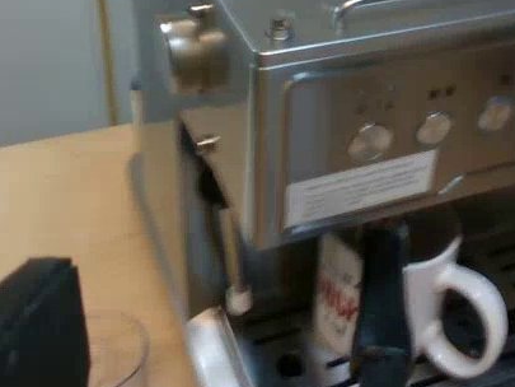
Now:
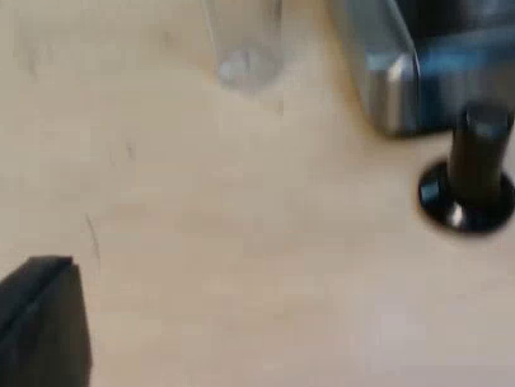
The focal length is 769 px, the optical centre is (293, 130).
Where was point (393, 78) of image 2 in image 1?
out of view
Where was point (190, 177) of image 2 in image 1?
out of view
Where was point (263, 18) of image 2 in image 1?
out of view
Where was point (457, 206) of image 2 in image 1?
out of view
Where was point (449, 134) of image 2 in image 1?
out of view
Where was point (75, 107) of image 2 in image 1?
out of view
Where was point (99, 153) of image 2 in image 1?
out of view
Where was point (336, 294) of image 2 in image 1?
out of view
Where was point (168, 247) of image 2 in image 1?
out of view
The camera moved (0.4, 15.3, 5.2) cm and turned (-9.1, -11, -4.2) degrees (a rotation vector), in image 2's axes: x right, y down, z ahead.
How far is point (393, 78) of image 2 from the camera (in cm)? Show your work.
In image 1: out of view, so can't triangulate
Depth by eye ≈ 39.3 cm
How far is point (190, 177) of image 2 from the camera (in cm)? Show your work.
In image 1: out of view, so can't triangulate
Depth by eye ≈ 41.2 cm
